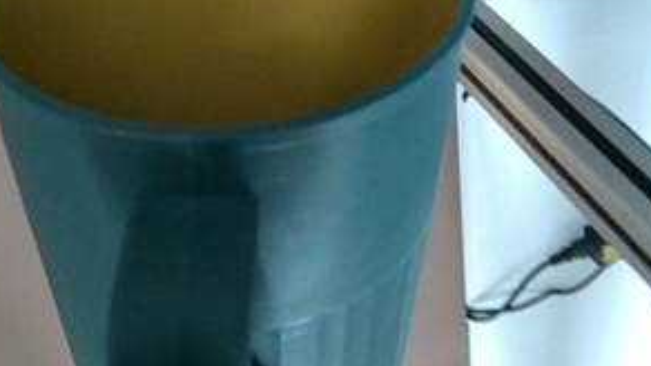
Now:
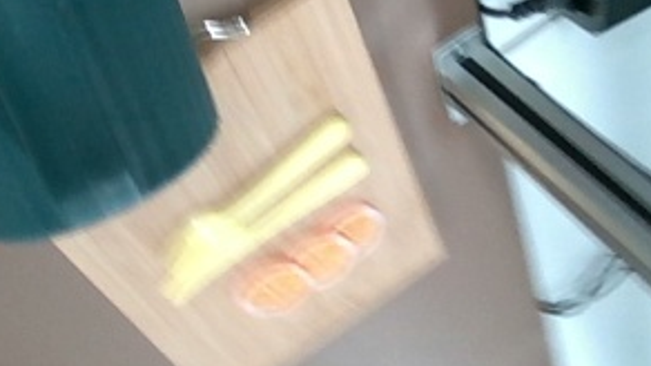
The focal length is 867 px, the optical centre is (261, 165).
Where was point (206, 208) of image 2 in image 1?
hidden
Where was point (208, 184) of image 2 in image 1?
hidden
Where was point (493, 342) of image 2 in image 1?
[409, 332]
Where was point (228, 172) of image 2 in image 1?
hidden
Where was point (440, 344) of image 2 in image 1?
hidden
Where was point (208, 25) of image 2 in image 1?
out of view
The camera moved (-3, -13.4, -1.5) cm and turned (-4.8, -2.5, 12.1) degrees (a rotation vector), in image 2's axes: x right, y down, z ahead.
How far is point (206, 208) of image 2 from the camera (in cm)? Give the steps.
Match in image 1: hidden, so can't triangulate
Depth by eye: about 59.0 cm
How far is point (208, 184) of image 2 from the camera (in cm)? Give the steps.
Match in image 1: hidden, so can't triangulate
Depth by eye: about 57.9 cm
